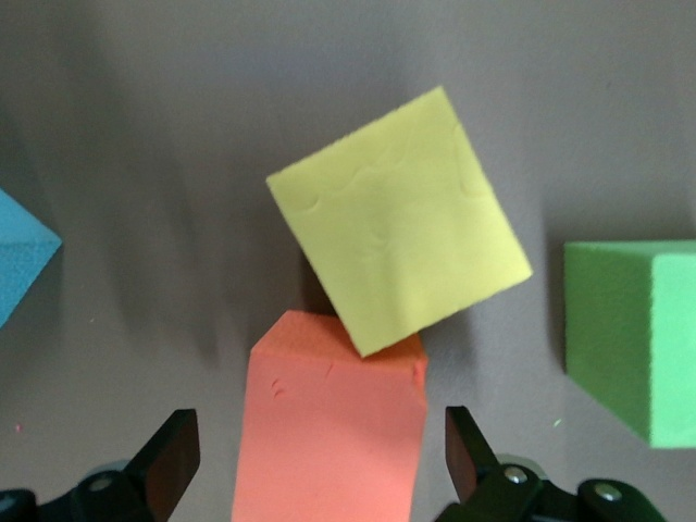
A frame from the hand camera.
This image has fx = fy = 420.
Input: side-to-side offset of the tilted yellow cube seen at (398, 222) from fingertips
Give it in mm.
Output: 25mm to the right
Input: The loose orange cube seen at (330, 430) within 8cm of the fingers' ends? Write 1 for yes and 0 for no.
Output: 1
